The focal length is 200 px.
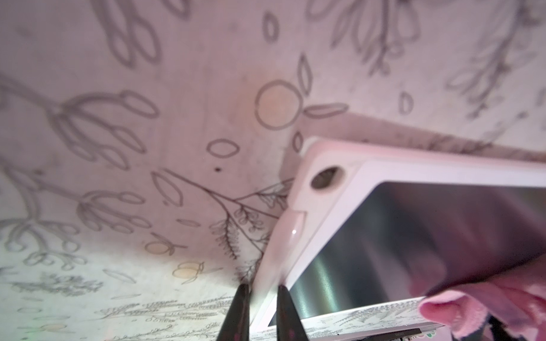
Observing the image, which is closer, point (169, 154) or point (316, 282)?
point (169, 154)

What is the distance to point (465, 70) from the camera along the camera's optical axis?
4.0cm

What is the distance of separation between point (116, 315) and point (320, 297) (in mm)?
102

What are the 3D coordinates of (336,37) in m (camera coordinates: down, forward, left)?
(-0.020, 0.033, -0.010)

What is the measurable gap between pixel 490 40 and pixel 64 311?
15.2cm

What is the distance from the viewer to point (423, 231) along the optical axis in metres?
0.08

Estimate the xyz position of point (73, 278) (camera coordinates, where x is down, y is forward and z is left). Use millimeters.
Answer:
(33, 63, 66)

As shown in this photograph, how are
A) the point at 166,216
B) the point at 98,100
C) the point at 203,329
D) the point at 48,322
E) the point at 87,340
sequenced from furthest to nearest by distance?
the point at 203,329, the point at 87,340, the point at 48,322, the point at 166,216, the point at 98,100

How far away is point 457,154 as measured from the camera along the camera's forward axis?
2.15 inches

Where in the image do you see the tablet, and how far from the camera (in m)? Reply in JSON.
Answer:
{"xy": [423, 229], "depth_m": 0.076}

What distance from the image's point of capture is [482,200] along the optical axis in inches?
2.67

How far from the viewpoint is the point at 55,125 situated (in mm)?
33

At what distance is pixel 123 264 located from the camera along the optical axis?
2.48 inches

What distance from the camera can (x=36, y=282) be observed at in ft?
0.20

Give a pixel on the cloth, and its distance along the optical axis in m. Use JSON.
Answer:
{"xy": [500, 309], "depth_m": 0.141}

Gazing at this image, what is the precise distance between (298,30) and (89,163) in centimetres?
4.4

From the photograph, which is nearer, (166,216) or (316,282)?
(166,216)

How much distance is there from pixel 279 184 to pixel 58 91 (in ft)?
0.14

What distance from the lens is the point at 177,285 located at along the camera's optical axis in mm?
81
